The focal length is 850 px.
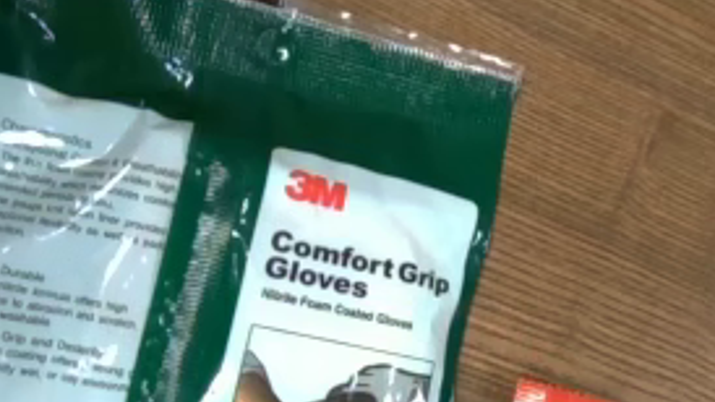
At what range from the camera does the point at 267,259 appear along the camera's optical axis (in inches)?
8.90

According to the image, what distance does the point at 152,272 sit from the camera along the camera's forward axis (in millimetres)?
223

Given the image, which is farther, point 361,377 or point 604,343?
point 604,343

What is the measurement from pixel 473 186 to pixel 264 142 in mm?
60

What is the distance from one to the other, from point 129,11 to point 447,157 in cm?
9.1

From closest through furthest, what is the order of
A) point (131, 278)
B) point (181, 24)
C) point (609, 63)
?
point (131, 278)
point (181, 24)
point (609, 63)

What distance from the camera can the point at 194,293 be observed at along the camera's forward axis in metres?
0.22

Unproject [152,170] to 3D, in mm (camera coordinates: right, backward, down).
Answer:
(-49, -228, -7)

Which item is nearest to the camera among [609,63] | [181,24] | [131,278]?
[131,278]

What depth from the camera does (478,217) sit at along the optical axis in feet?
0.81

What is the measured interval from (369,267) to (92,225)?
0.07 meters

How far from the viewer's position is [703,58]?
10.58 inches

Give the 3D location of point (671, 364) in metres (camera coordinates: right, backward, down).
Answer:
(0.099, -0.253, 0.051)

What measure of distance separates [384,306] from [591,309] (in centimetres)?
6.7

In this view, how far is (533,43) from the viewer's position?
0.26m

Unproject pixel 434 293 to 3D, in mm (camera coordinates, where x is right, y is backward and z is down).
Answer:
(22, -235, 26)

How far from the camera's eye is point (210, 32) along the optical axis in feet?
0.80

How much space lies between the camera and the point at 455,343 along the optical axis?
24.1 cm

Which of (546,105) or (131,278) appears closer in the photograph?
(131,278)

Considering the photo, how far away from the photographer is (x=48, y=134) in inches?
8.99

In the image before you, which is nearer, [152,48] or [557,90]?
[152,48]
